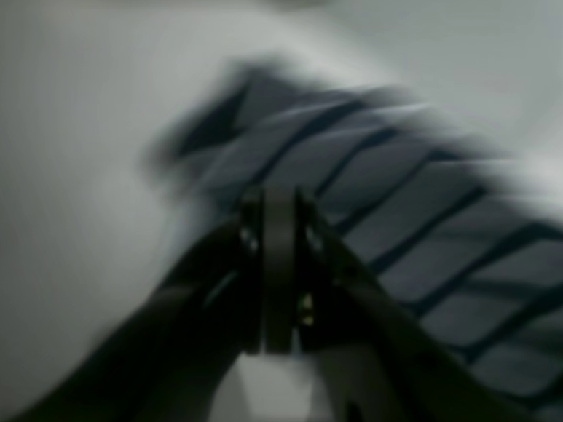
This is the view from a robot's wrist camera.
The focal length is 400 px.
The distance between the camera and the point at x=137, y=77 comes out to 0.290 m.
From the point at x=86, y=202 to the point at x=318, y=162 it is 0.156 m.
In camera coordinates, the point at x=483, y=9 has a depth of 0.262 m.
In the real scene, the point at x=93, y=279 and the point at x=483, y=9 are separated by 0.301 m, point to point.
